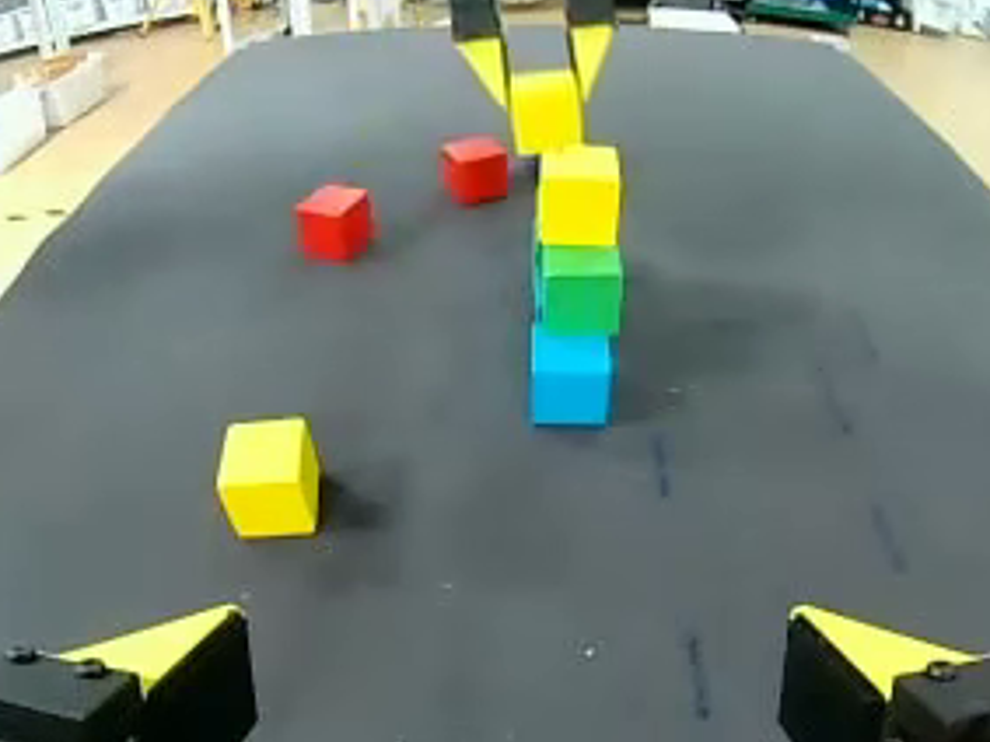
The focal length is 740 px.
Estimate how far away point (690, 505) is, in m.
0.267
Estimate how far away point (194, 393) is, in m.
0.311
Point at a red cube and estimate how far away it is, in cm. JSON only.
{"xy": [337, 211], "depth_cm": 37.5}
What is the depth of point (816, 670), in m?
0.090
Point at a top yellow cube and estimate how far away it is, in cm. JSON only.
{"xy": [578, 183], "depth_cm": 27.2}
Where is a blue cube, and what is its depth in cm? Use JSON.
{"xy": [571, 369], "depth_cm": 28.1}
